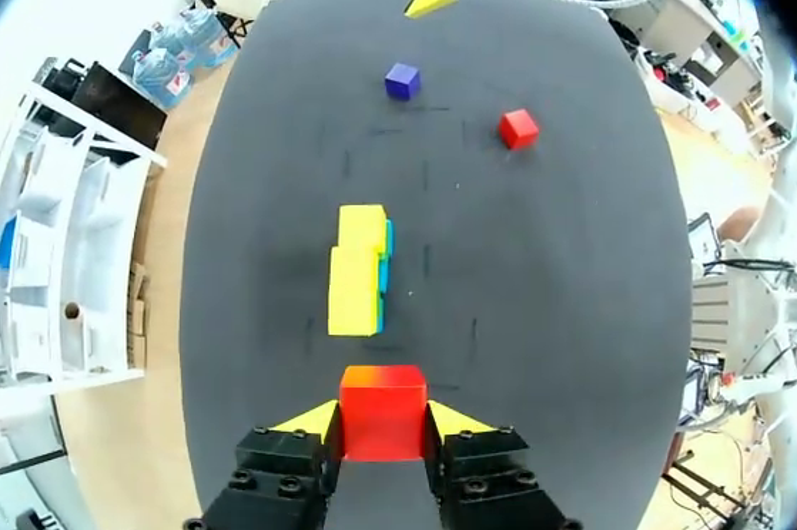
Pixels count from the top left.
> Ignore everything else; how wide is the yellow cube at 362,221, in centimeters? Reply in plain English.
The real-world width of the yellow cube at 362,221 is close to 3.3 centimeters.
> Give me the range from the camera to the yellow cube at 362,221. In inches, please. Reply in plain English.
From the viewpoint of this photo, the yellow cube at 362,221 is 8.2 inches away.
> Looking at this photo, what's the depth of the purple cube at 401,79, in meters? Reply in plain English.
The purple cube at 401,79 has a depth from the camera of 0.273 meters.
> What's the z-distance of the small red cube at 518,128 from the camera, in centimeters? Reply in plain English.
The small red cube at 518,128 has a depth from the camera of 25.3 centimeters.
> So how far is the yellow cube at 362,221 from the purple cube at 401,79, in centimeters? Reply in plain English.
The yellow cube at 362,221 and the purple cube at 401,79 are 20.2 centimeters apart.
